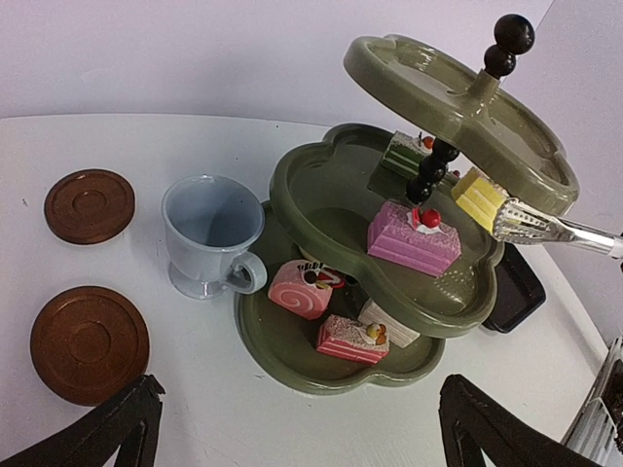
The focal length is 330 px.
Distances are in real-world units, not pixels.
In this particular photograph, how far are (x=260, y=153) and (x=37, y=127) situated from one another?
1.187ft

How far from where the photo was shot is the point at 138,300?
283 millimetres

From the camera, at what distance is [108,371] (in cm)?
22.2

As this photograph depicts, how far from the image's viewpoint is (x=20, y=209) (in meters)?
0.28

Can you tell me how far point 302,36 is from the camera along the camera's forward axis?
19.44 inches

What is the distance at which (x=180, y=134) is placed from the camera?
470 millimetres

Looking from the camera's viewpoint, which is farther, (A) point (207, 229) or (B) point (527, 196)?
(A) point (207, 229)

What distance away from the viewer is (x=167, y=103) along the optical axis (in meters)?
0.50

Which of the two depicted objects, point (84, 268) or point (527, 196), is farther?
point (84, 268)

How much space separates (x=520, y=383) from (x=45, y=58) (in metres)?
0.85

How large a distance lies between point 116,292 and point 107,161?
0.676 feet

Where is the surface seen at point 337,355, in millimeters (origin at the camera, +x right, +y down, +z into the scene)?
(35, 127, 309)

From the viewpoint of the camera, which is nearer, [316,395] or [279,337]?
[316,395]

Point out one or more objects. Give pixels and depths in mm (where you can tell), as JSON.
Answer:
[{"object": "stand", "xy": [302, 181], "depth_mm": 273}, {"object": "yellow cake", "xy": [479, 197]}, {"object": "coaster", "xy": [90, 343], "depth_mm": 230}]

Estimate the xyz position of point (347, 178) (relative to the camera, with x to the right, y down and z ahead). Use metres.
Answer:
(0.041, -0.044, 0.298)

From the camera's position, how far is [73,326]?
0.758ft

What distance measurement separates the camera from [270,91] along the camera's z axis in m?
0.56

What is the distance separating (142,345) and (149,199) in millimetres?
186
